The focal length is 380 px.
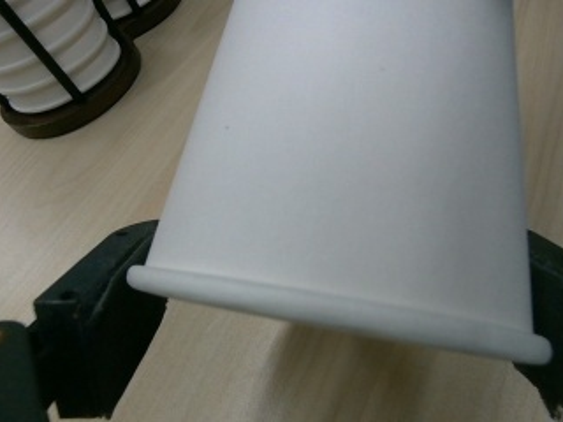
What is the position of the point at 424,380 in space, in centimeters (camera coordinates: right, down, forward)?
(4.7, 5.5, 12.3)

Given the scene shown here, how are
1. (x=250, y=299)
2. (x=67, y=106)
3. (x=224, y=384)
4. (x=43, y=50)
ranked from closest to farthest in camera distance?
1. (x=250, y=299)
2. (x=224, y=384)
3. (x=43, y=50)
4. (x=67, y=106)

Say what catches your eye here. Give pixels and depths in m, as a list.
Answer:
- cup (352,167): 0.057 m

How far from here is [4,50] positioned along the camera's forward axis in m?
0.219

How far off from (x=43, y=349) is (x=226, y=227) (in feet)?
0.124

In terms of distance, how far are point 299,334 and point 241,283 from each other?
0.095 m

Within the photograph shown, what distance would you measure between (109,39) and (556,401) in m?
0.301

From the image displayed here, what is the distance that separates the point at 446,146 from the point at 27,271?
214 mm

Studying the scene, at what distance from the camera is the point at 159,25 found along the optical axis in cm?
30.9

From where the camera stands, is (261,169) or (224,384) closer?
(261,169)

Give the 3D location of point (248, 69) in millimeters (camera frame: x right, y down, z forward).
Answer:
(-6, -25, 67)

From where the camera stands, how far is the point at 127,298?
0.073 meters

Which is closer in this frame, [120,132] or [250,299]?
[250,299]

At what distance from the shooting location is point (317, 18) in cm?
6.4

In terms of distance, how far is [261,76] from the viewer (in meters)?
0.065

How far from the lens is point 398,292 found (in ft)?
0.173

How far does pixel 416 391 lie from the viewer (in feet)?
0.402

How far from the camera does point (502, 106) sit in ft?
0.212
